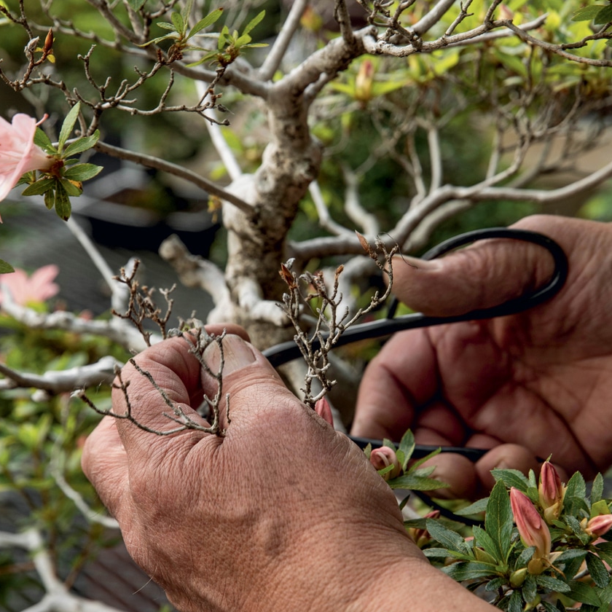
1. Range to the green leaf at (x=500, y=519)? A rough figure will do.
39 centimetres.
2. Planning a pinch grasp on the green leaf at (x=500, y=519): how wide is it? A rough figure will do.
1 centimetre.
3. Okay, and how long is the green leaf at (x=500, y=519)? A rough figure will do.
3 centimetres.
